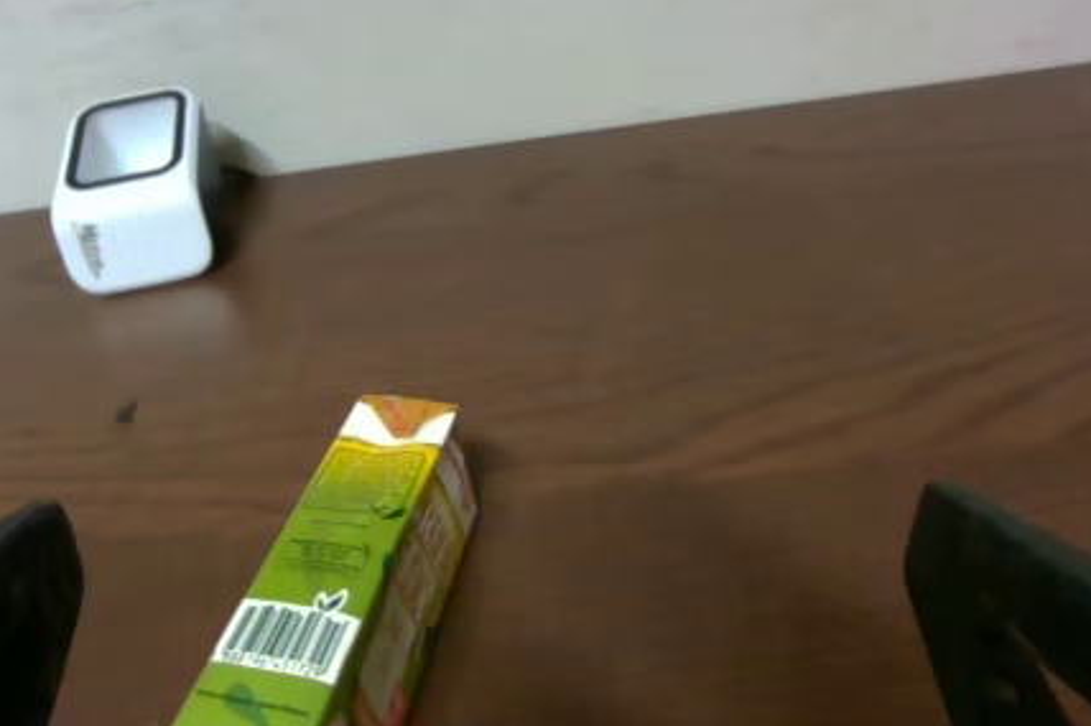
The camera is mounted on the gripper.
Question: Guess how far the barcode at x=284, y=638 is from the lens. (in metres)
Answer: It's roughly 0.218 metres from the lens.

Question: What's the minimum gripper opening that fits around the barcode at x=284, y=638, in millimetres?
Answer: Looks like 18 millimetres.

